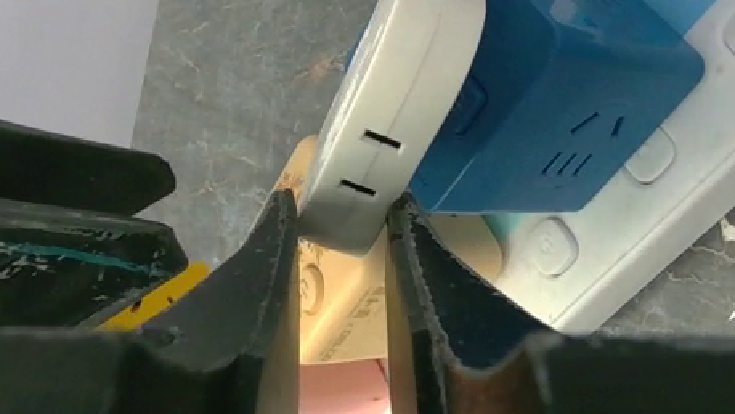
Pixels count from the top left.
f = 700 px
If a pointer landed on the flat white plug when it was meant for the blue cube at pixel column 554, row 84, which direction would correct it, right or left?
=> right
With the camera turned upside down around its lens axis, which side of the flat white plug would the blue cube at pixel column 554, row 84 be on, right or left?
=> left
